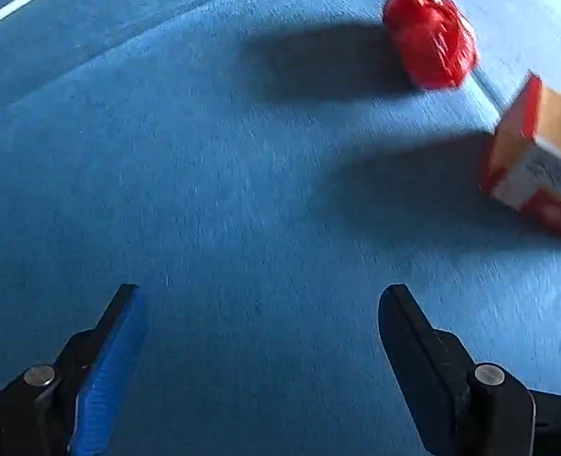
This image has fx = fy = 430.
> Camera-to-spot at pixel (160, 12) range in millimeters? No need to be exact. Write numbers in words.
Two hundred forty-six millimetres
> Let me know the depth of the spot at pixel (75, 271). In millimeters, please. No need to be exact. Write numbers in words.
One hundred seventy-nine millimetres
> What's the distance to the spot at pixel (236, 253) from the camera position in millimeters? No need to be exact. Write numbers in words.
One hundred eighty-seven millimetres
